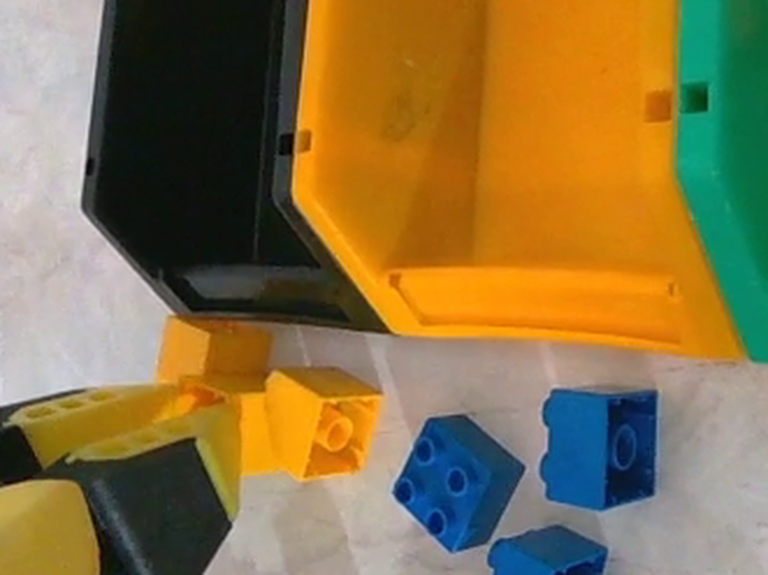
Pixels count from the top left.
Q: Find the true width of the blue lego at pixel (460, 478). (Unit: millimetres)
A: The blue lego at pixel (460, 478) is approximately 36 millimetres in width.
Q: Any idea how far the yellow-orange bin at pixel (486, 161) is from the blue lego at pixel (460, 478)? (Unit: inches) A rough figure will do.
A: The segment joining the yellow-orange bin at pixel (486, 161) and the blue lego at pixel (460, 478) has a length of 4 inches.
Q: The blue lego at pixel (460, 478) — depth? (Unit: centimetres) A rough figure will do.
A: From the lens, the blue lego at pixel (460, 478) is about 29 centimetres away.
